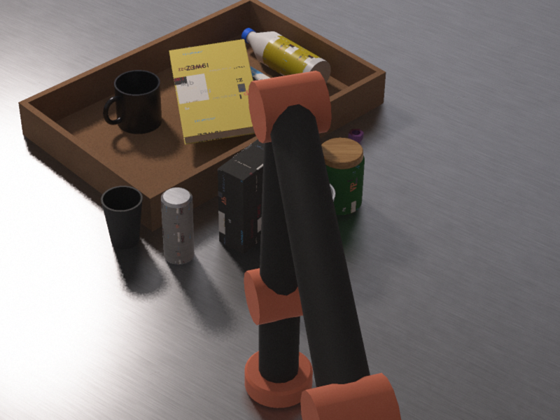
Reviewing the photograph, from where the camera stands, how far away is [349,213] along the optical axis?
2.414 metres

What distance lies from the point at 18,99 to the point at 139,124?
0.924ft

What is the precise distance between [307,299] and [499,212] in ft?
3.239

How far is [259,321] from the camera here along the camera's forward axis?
1.939 m

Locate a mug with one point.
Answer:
[136,102]

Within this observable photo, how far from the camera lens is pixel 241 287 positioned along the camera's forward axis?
7.435ft

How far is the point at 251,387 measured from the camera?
6.722 ft

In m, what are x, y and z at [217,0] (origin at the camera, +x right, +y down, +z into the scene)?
(-0.141, -0.472, 3.009)

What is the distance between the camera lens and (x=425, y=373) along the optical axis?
2.115m

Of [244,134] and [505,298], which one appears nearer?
[505,298]

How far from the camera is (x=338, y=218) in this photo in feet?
7.914

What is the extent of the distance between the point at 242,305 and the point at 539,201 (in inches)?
24.04

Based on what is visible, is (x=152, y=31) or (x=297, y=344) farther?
(x=152, y=31)

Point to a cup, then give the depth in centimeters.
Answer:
[122,215], 227.9 centimeters

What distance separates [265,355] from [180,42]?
96.1 centimetres

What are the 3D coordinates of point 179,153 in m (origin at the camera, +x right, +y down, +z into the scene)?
(-0.192, -0.108, 2.553)

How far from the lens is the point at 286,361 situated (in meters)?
2.020

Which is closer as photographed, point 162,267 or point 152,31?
point 162,267

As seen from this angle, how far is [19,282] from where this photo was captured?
226.8 centimetres
